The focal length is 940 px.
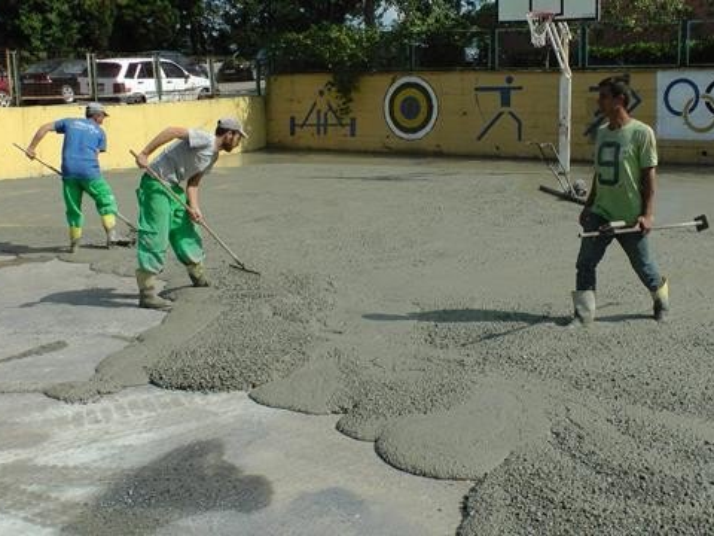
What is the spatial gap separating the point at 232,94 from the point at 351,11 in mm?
10629

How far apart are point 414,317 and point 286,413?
1838 mm

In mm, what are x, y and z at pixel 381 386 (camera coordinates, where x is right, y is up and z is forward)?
(142, -685, 5443)

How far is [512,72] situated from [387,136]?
3325 mm

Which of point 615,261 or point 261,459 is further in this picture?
point 615,261

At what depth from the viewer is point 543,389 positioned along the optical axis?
5299 millimetres

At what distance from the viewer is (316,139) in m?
22.5

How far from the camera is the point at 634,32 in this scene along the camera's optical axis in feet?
66.8

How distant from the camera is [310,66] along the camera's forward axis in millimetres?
22685

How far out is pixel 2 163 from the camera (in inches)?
657

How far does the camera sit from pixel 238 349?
20.2 ft

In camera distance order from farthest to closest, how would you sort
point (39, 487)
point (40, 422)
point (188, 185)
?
point (188, 185), point (40, 422), point (39, 487)

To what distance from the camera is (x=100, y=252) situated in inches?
386

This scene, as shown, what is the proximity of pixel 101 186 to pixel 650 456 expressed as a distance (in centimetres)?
695

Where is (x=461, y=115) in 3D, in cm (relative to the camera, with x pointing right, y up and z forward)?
(231, 336, 2069)

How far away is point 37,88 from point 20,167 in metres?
1.67

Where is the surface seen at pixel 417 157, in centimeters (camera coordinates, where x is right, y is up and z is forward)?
(133, 244, 2072)

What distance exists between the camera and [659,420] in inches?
189

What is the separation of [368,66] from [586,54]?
5.13m

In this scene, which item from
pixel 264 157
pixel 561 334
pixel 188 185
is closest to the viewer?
pixel 561 334

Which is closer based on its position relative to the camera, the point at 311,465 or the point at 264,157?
the point at 311,465

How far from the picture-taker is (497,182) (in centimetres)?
1513

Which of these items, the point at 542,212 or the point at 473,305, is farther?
the point at 542,212
